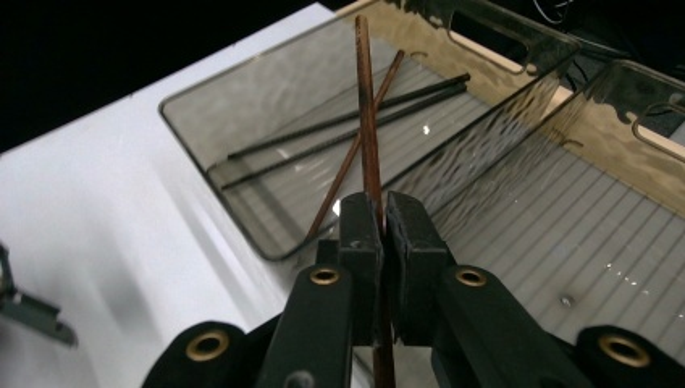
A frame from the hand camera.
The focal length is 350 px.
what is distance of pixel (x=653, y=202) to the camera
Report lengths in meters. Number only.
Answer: 0.252
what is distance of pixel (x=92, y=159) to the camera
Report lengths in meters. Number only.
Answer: 0.318
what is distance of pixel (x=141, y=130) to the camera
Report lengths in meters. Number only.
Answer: 0.336
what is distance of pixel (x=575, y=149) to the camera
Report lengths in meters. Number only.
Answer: 0.281
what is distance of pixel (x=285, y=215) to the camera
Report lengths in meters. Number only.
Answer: 0.268
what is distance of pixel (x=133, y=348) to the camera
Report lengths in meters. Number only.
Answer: 0.222
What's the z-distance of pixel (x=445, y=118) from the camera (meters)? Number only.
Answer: 0.312
